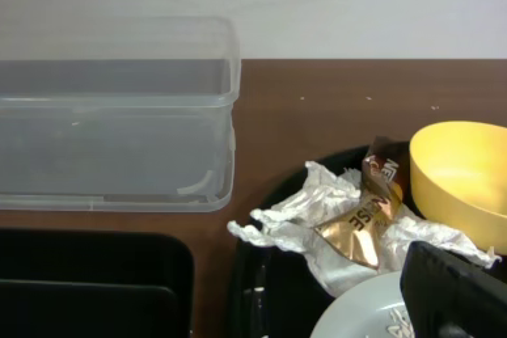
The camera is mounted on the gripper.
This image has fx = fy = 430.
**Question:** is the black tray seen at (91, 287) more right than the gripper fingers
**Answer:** nope

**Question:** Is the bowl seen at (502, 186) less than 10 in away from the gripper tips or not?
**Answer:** nope

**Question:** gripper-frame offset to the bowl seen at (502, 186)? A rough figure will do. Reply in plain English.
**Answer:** The fingertips will meet the bowl seen at (502, 186) after a gripper-frame move of 10 in right, 5 in down and 9 in forward.

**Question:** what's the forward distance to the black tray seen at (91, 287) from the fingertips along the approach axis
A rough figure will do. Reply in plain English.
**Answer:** Ignoring sideways offset, the black tray seen at (91, 287) is ahead of the fingertips along the gripper's pointing direction by 5 in.

